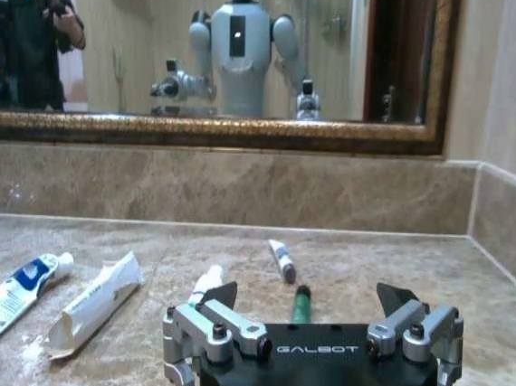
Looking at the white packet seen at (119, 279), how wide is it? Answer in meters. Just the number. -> 0.046
